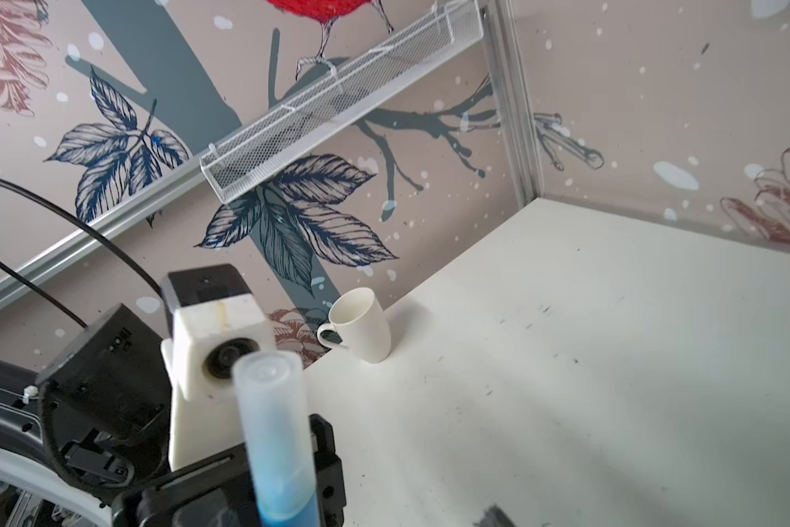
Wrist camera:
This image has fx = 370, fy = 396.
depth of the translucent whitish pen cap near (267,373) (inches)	3.1
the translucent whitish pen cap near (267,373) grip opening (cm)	1.4
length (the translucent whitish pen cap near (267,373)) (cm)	3.9
